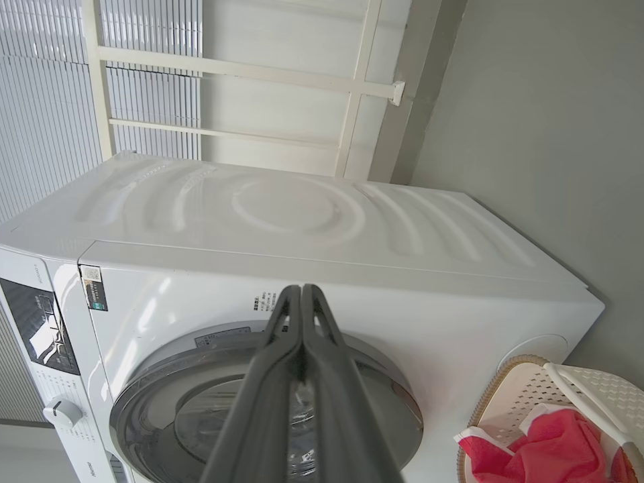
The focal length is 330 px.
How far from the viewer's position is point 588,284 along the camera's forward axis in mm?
549

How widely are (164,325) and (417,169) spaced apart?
3.456 ft

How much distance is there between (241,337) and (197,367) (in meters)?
0.075

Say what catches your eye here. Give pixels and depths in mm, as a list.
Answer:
- washing machine (299,227): 551 mm

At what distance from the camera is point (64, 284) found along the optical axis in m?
0.384

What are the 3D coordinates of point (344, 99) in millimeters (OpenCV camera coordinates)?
(83, -549, 1331)

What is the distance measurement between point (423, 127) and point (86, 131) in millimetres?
1200

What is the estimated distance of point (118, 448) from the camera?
0.464 meters

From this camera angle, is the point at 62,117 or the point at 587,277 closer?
the point at 587,277

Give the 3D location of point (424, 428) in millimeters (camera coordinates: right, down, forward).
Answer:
(182, 332, 569)

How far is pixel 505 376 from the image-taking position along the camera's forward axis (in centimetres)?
49.9

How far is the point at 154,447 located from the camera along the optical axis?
0.514 meters

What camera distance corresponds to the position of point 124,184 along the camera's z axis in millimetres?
612

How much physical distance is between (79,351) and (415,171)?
1.144 m

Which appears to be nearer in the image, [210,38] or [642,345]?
[642,345]

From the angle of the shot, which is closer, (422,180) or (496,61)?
(496,61)

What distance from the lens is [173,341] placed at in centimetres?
43.1

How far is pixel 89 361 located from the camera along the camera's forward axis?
44.3 cm
